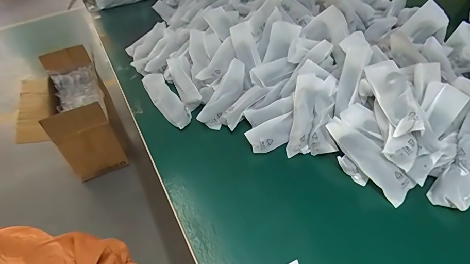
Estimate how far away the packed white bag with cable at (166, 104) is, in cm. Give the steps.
Edges: (147, 74), (186, 126)
True span ≈ 13.0 cm
Span in the image = sqrt((186 - 147)^2 + (126 - 74)^2) = 65 px
Focal length ≈ 310 px
Depth = focal length * true span / span in the image = 310 * 13.0 / 65 = 62.0 cm
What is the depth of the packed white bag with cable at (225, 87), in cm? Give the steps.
Edges: (242, 62), (205, 122)
True span ≈ 13.9 cm
Span in the image = sqrt((242 - 205)^2 + (122 - 62)^2) = 70 px
Depth = focal length * true span / span in the image = 310 * 13.9 / 70 = 61.6 cm
